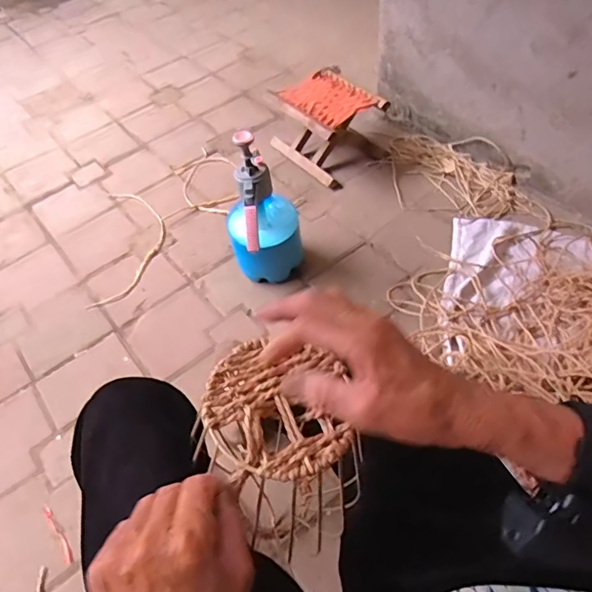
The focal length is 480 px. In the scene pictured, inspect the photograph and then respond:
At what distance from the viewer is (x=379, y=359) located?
288 mm

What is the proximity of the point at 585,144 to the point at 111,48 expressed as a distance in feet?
6.139

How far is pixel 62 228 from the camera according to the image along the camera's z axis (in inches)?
53.90

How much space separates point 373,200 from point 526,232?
40.3cm

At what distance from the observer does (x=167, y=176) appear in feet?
4.866

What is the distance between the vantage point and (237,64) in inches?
79.19

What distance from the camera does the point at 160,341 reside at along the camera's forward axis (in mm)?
1083

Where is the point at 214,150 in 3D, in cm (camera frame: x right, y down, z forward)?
(-26.1, -46.9, 155.4)

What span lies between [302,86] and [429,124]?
404 millimetres

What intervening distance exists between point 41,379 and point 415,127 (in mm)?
1249

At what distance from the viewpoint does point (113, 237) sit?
1322 mm

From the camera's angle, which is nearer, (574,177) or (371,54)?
(574,177)

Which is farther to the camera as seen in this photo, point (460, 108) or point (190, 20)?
point (190, 20)

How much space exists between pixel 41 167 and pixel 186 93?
0.570m

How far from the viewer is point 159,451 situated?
39.7cm

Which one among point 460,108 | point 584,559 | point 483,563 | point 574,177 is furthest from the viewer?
point 460,108

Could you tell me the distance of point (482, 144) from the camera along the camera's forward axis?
1348mm

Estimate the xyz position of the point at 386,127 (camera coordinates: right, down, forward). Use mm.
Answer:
(293, -542, 1557)

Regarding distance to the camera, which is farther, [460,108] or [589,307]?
[460,108]

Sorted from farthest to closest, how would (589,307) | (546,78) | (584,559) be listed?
(546,78)
(589,307)
(584,559)

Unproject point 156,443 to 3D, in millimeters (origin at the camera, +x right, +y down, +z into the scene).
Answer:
(-115, 122, 400)

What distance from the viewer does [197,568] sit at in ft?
0.888

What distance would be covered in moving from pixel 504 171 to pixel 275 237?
73.0cm
